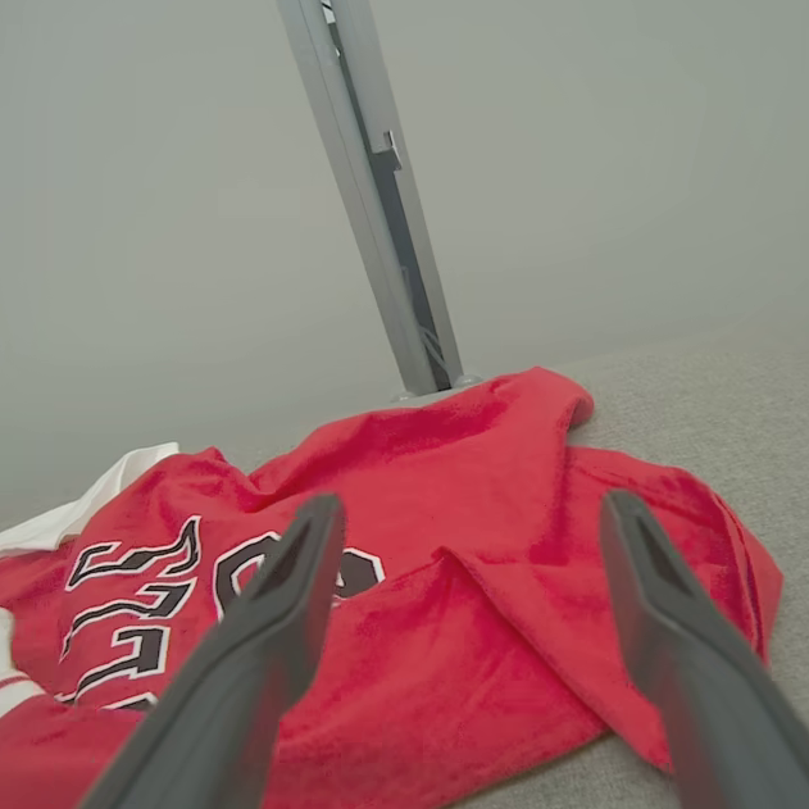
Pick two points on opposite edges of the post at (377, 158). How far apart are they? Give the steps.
True size: about 7.3 cm
Opposite edges: (334, 172), (407, 149)
Size in pixels = sqrt((407 - 334)^2 + (172 - 149)^2) = 77 px
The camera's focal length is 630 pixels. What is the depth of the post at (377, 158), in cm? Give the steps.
Depth = focal length * true size / size in pixels = 630 * 7.3 / 77 = 59.7 cm
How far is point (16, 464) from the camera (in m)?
0.727
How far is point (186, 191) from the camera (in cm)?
59.9
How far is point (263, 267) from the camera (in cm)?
63.8
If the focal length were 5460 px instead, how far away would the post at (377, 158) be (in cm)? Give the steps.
Depth = focal length * true size / size in pixels = 5460 * 7.3 / 77 = 517.6 cm
